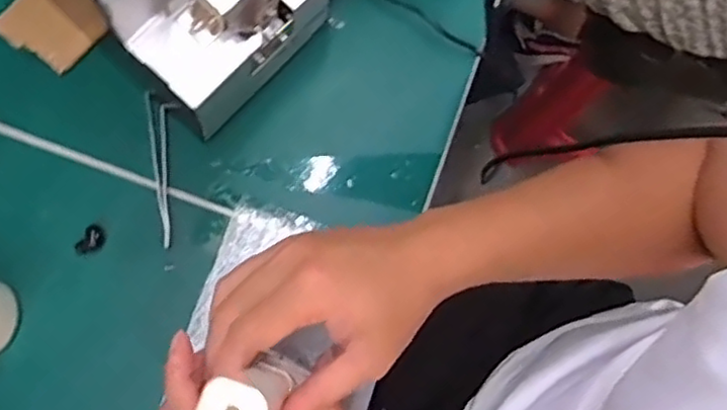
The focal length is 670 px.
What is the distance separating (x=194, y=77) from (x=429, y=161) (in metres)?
0.17

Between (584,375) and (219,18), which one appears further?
(584,375)

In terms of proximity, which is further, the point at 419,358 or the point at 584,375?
the point at 419,358

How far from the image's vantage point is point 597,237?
422 mm

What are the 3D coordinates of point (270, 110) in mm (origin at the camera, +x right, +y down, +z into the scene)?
(-64, -64, 458)

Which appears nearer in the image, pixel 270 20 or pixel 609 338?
pixel 270 20

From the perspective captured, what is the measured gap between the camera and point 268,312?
33.0 cm

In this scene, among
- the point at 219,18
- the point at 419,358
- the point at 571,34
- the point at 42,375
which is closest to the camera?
the point at 219,18

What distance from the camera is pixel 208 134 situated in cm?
44.7

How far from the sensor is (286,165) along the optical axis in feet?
1.49

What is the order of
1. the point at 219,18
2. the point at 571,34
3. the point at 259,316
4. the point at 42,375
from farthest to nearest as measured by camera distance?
the point at 571,34
the point at 42,375
the point at 219,18
the point at 259,316

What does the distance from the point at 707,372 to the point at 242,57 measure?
28.0 cm

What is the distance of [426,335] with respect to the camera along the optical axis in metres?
0.69

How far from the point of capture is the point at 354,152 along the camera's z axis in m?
0.46

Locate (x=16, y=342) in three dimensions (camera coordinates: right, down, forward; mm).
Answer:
(-227, 90, 423)

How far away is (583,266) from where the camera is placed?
16.76 inches

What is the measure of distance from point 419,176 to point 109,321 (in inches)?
9.04

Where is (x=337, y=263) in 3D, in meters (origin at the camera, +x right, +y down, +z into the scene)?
(-0.013, 0.029, 0.331)

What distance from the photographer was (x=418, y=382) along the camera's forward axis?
676 mm

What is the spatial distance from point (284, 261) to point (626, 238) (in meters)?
0.21

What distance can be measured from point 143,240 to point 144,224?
11 millimetres

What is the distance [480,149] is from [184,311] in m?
0.94

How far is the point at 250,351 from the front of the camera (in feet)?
1.07
